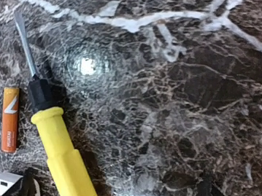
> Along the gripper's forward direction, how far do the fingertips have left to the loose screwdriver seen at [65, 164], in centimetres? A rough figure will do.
3cm
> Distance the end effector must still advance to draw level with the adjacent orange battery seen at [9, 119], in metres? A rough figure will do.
0.06m
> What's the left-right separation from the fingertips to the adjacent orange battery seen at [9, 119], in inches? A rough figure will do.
3in left
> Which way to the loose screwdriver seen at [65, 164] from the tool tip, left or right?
Left
